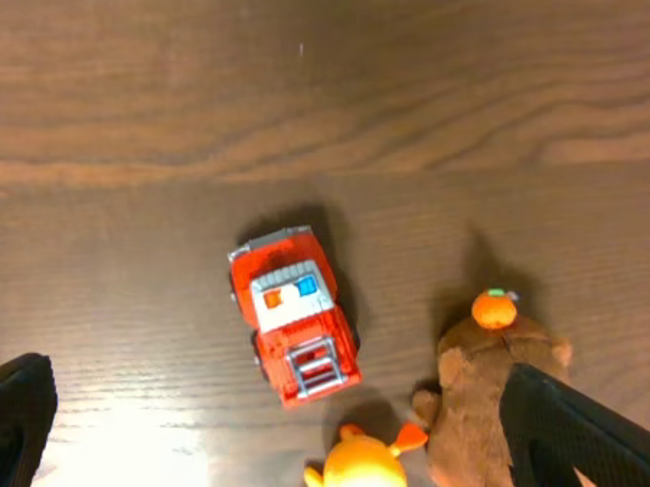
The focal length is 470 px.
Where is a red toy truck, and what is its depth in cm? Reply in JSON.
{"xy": [283, 280], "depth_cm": 24.8}
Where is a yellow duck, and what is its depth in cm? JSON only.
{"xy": [363, 464], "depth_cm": 27.7}
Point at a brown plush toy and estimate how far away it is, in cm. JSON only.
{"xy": [497, 337], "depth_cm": 26.8}
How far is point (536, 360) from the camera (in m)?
0.259
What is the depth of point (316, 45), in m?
0.321
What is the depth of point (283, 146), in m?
0.318
